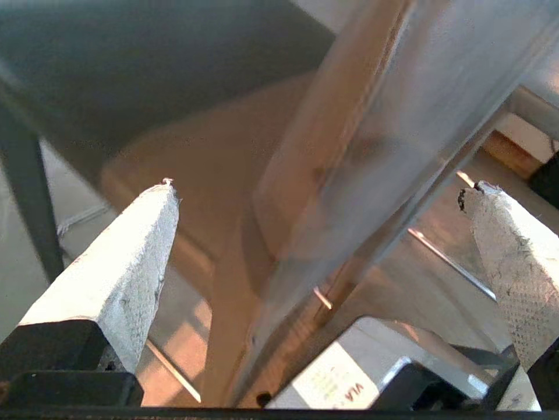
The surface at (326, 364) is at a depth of 56.1 cm.
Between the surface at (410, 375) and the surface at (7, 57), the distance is 63.9 cm.
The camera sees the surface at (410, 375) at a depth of 57.5 cm.
